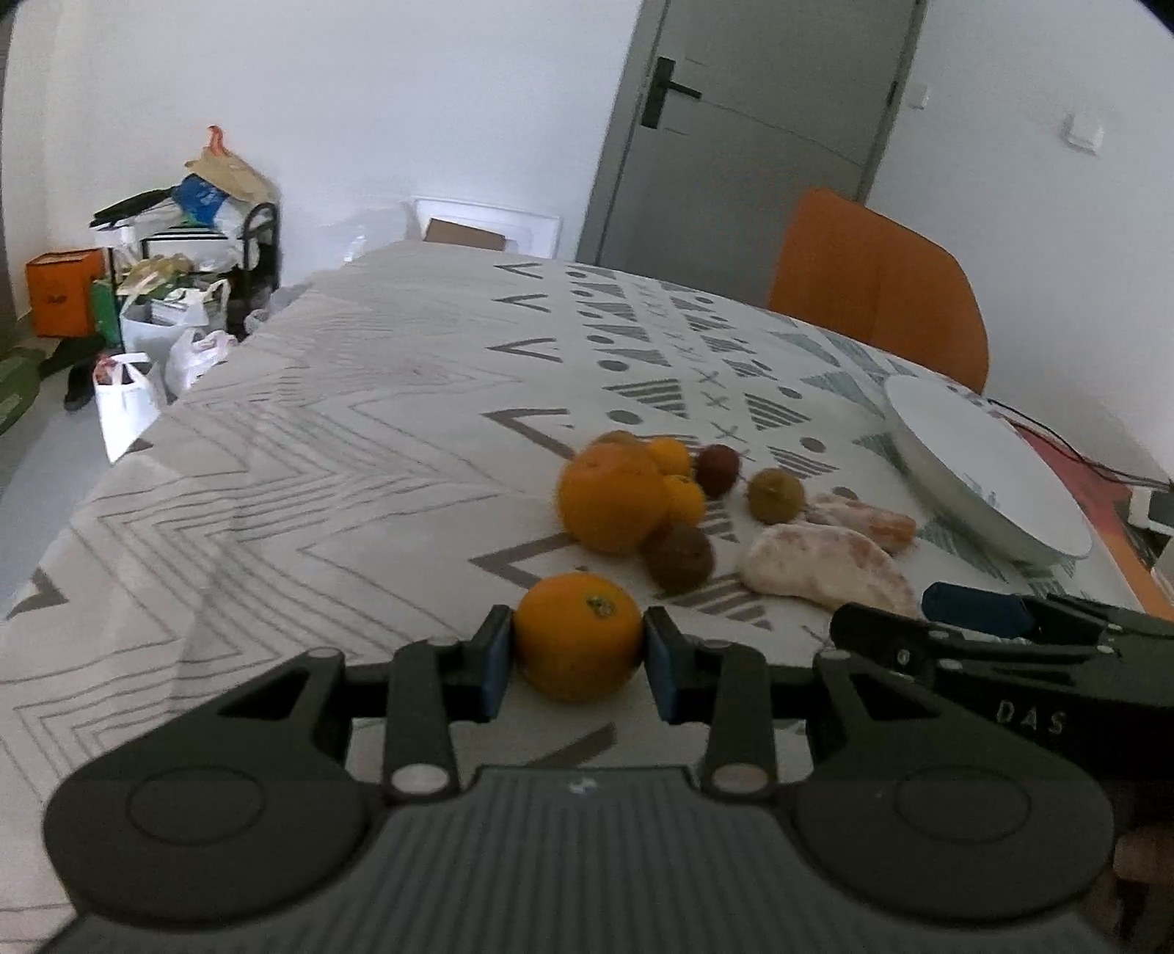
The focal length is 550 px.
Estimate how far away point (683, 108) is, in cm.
131.2
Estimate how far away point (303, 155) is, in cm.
131.3
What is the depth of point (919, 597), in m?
0.23
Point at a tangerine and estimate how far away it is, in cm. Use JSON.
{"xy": [577, 635], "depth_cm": 13.3}
